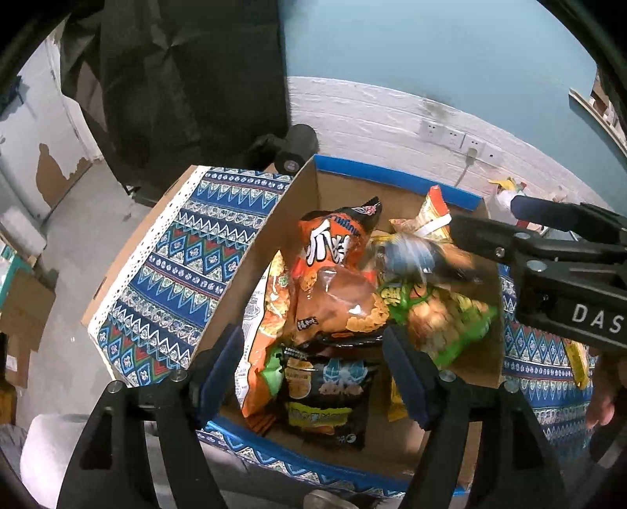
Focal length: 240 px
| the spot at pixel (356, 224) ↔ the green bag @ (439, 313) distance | 11 cm |
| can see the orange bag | yep |
